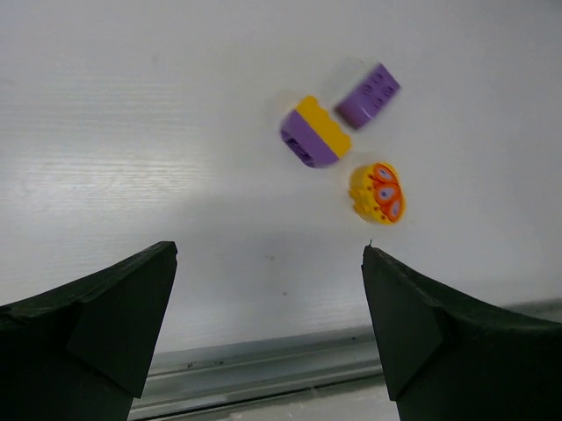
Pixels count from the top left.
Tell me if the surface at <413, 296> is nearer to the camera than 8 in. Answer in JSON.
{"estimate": true}

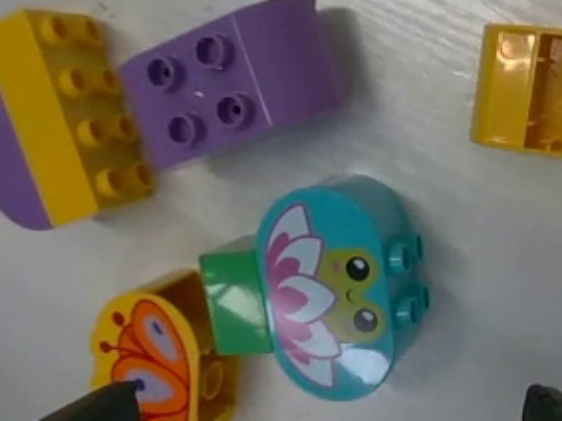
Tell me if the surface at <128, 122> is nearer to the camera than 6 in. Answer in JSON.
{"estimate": false}

